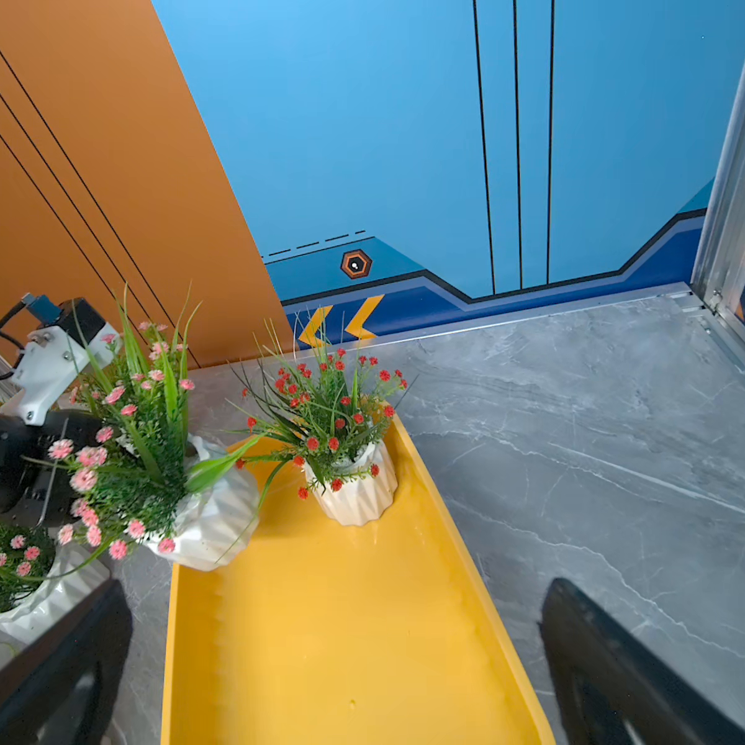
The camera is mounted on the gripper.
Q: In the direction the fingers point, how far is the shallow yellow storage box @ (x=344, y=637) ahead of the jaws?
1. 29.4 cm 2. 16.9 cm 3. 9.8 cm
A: 2
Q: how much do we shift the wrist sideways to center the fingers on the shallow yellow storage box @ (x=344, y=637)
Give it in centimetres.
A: Right by 0.8 cm
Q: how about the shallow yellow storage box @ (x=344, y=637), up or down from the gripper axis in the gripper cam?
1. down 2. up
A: 1
